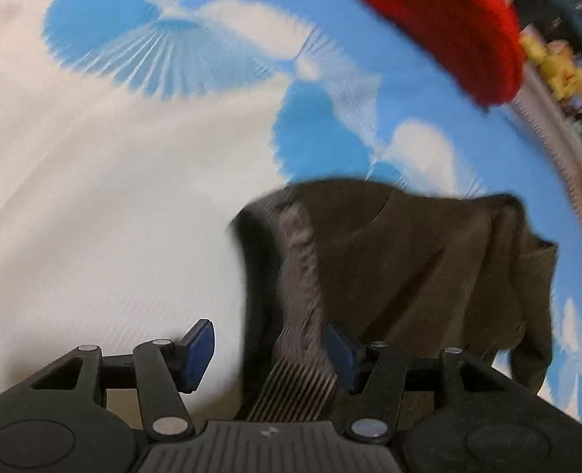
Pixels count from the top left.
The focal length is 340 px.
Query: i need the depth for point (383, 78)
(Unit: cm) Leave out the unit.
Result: 49.3
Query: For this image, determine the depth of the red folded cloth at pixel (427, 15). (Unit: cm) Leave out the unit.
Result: 58.2
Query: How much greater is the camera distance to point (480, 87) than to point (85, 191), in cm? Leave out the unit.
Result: 46.5
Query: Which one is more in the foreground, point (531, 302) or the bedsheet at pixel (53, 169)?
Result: bedsheet at pixel (53, 169)
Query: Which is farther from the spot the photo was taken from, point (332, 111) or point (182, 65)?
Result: point (332, 111)
